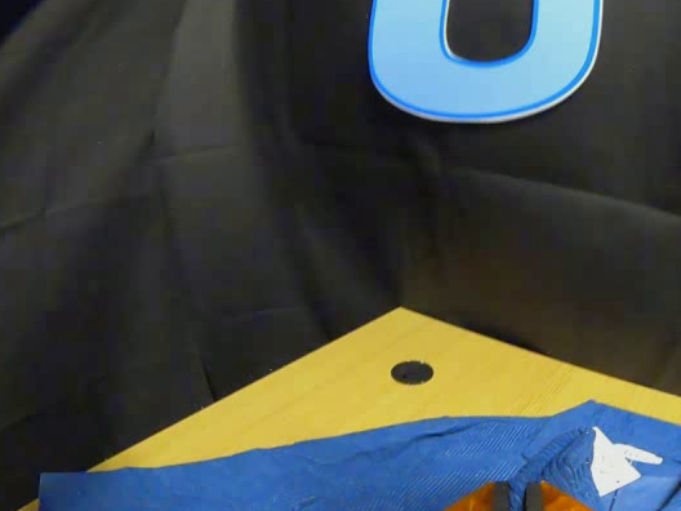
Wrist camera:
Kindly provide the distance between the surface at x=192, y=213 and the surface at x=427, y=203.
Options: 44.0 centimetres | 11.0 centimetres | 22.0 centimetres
44.0 centimetres
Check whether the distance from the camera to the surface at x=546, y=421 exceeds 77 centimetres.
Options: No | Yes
No
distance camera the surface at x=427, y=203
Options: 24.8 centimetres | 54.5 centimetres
54.5 centimetres
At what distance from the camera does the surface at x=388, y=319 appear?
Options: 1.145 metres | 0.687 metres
0.687 metres
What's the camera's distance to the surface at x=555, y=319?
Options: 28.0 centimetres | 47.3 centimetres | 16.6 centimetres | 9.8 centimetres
47.3 centimetres
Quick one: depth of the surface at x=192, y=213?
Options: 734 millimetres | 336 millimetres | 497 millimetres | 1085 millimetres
734 millimetres
